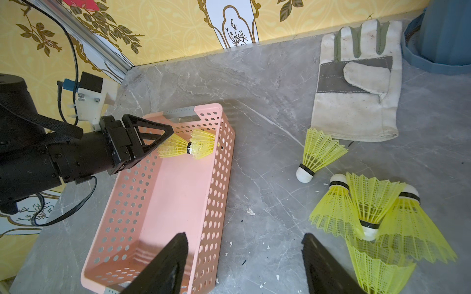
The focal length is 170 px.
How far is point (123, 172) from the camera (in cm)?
33.3
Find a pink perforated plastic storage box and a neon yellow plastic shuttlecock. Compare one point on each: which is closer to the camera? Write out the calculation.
Pink perforated plastic storage box: at (167, 198), depth ≈ 36.6 cm
Neon yellow plastic shuttlecock: at (375, 194), depth ≈ 20.4 cm
Compare the depths: 20.4 < 36.6
Closer: neon yellow plastic shuttlecock
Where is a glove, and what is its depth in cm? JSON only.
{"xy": [360, 66], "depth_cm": 32.2}
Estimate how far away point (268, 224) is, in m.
0.28
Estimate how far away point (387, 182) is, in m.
0.20
